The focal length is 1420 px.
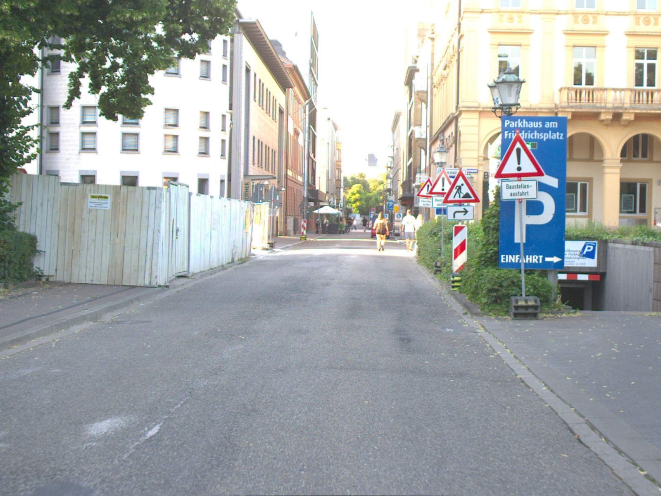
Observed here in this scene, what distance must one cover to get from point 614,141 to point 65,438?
216ft

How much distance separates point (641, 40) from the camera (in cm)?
7290

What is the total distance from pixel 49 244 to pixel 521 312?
1002 cm

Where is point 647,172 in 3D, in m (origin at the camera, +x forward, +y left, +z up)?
(77.08, -17.25, 4.05)

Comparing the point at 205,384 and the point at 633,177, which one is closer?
the point at 205,384

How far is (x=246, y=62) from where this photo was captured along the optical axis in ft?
241

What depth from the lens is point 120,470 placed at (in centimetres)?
871

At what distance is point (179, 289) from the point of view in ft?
95.1

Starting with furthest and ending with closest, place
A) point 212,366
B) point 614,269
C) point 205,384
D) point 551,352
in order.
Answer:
1. point 614,269
2. point 551,352
3. point 212,366
4. point 205,384

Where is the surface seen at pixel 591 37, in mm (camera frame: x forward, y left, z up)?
(72999, -13469, 10760)

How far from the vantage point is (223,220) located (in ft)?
126

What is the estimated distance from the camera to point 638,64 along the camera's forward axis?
7294cm

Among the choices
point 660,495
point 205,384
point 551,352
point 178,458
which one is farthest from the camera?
point 551,352

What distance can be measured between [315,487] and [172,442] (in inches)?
69.6

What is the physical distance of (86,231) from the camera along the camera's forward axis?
93.9 ft

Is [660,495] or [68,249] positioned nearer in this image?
[660,495]

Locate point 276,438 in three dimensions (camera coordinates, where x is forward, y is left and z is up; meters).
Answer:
(10.10, 0.39, -1.35)

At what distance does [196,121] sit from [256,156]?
7956 mm

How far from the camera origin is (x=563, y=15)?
72.9 meters

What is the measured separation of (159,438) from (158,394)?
94.5 inches

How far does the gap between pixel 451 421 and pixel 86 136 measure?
2219 inches

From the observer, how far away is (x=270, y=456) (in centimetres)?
928

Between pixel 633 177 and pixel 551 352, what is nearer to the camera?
pixel 551 352
